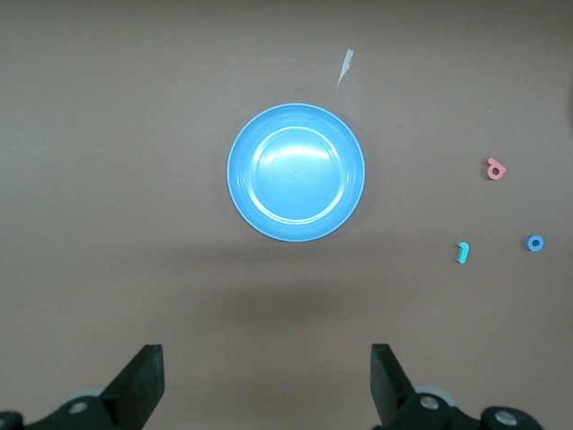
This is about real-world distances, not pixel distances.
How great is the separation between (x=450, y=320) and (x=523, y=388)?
17.2 centimetres

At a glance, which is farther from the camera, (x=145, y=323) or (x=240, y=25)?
(x=145, y=323)

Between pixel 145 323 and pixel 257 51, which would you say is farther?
pixel 145 323

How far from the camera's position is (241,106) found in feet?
1.71

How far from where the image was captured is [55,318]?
54.7 centimetres

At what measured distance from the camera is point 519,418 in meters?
0.09

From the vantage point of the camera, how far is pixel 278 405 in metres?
0.56

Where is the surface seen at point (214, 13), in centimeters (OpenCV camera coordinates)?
(-10.4, -29.2, 50.9)

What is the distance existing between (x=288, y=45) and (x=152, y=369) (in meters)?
0.49

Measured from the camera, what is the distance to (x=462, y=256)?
0.54 metres

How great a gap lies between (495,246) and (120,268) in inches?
22.88

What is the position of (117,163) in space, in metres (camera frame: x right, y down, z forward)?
(-0.252, -0.077, 0.527)

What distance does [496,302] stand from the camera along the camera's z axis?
55.0 cm

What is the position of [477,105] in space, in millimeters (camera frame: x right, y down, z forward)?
(287, -163, 522)

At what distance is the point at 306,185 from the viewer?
0.53 meters

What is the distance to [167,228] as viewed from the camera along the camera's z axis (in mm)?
536

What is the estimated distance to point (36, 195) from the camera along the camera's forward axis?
530 mm

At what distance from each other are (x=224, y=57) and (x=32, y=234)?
394 millimetres

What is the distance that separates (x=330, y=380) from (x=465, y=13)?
59.4cm

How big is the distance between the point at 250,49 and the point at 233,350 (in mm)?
458
